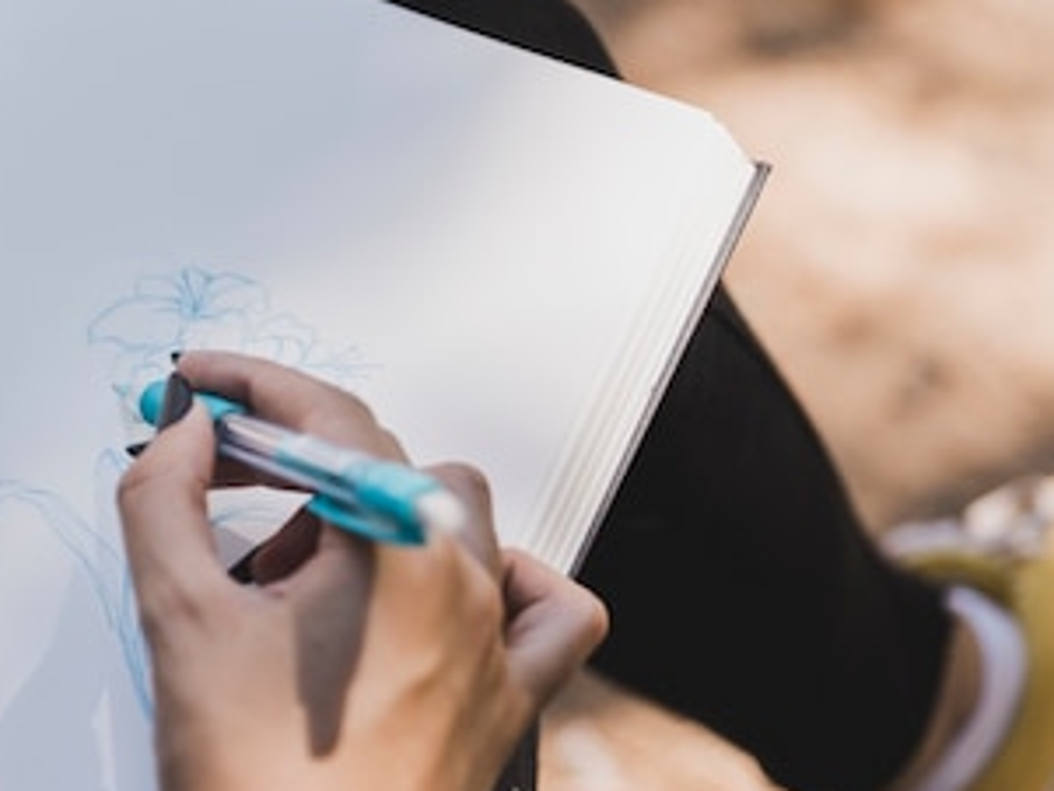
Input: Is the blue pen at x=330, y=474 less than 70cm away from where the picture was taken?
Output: No.
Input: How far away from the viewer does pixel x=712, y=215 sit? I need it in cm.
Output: 113.1
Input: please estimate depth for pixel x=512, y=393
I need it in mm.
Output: 1109
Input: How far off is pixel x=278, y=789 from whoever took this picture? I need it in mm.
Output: 991
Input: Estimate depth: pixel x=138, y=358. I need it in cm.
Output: 113.4
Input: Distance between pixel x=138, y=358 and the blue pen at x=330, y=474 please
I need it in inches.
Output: 5.5
